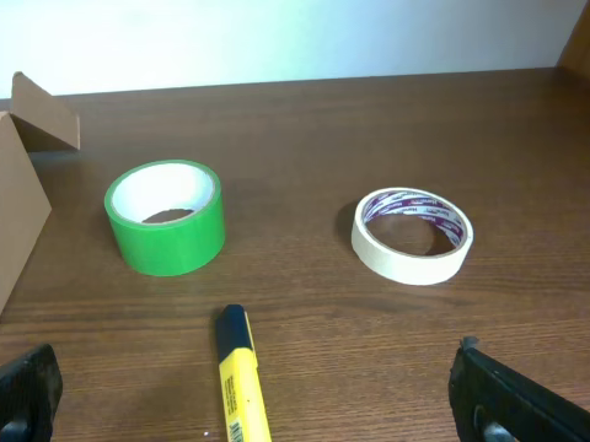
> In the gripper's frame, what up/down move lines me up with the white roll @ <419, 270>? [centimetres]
8.4 cm down
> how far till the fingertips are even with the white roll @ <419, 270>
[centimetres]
17.9 cm
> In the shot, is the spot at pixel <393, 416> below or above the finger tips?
below
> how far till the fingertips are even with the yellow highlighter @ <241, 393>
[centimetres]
8.8 cm
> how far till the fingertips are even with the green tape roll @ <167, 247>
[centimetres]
18.3 cm
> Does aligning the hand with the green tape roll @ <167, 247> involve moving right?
no
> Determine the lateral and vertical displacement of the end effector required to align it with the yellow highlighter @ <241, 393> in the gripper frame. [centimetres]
0.8 cm to the left; 10.8 cm down
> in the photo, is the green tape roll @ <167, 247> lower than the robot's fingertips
no
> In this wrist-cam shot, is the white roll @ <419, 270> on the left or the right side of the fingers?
right
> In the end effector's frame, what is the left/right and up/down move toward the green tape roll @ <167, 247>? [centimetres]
6.5 cm to the left; 6.8 cm down
